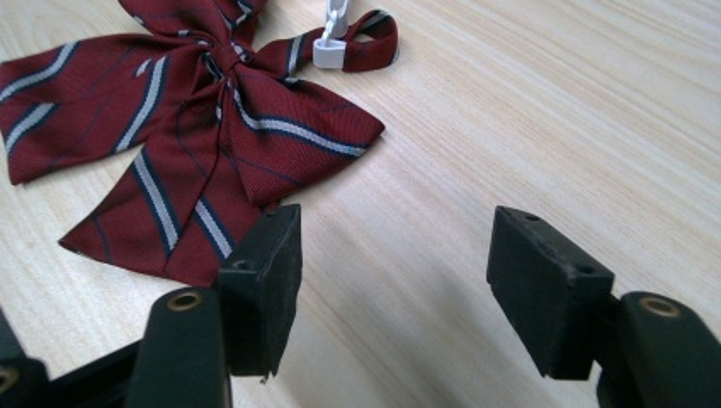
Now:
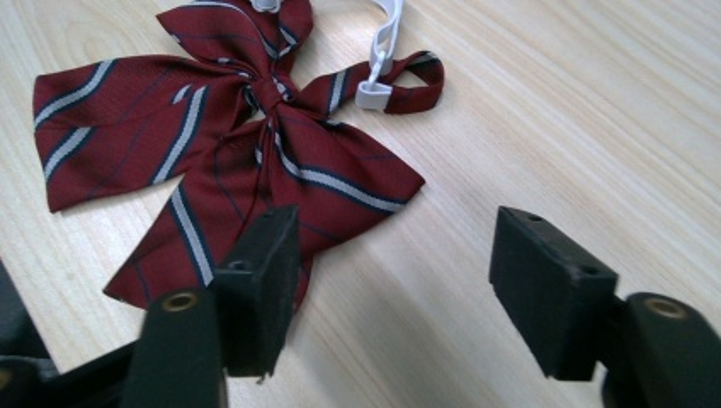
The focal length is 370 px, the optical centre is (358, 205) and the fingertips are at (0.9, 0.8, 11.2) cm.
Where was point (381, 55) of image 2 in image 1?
[334, 14]
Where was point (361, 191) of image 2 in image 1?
[321, 137]
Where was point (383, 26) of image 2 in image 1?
out of view
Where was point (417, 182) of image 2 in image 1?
[377, 128]
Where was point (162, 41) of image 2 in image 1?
[126, 27]
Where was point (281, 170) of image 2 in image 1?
[241, 124]
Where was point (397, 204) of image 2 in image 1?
[357, 148]
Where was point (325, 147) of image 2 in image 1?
[283, 99]
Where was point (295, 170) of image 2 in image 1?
[254, 124]
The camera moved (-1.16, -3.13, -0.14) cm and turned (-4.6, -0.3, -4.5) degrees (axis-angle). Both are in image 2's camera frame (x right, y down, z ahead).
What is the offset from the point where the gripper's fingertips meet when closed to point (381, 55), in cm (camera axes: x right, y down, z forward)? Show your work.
Match in image 1: (334, 14)
Lens distortion: small
With the camera's turn undone = (334, 14) rotated by (4.6, 0.3, 4.5) degrees = (352, -27)
Disparity in y = -27 − 55 = -82 px
Pixels from centre = -27 − 205 = -232 px
Depth = (focal length × move down − pixels from centre × move ahead) ÷ disparity = (370 × (-3.13) − (-232) × (-0.14)) ÷ (-82) = (-1158.1 − 32.48) ÷ (-82) = -1190.58 ÷ (-82) = 14.5 cm
Right of the camera = (x − centre x) × depth ÷ focal length = (381 − 358) × 14.5 ÷ 370 = 0.9 cm
Down from the camera = (y − centre y) × depth ÷ focal length = (55 − 205) × 14.5 ÷ 370 = -5.9 cm
From the fingertips = (right, down, depth) − fingertips = (0.9, -5.9, 14.5) − (0.9, 0.8, 11.2) = (0.0, -6.7, 3.3) cm
If I closed now, would that point be between the fingertips? no
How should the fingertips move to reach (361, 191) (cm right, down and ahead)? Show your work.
Match in image 1: (321, 137)
Lens distortion: small
With the camera's turn undone = (321, 137) rotated by (4.6, 0.3, 4.5) degrees = (329, 103)
Disparity in y = 103 − 191 = -88 px
Pixels from centre = 103 − 205 = -102 px
Depth = (focal length × move down − pixels from centre × move ahead) ÷ disparity = (370 × (-3.13) − (-102) × (-0.14)) ÷ (-88) = (-1158.1 − 14.28) ÷ (-88) = -1172.38 ÷ (-88) = 13.3 cm
Right of the camera = (x − centre x) × depth ÷ focal length = (361 − 358) × 13.3 ÷ 370 = 0.1 cm
Down from the camera = (y − centre y) × depth ÷ focal length = (191 − 205) × 13.3 ÷ 370 = -0.5 cm
From the fingertips = (right, down, depth) − fingertips = (0.1, -0.5, 13.3) − (0.9, 0.8, 11.2) = (-0.8, -1.3, 2.1) cm
If I closed now, would that point be between the fingertips? no
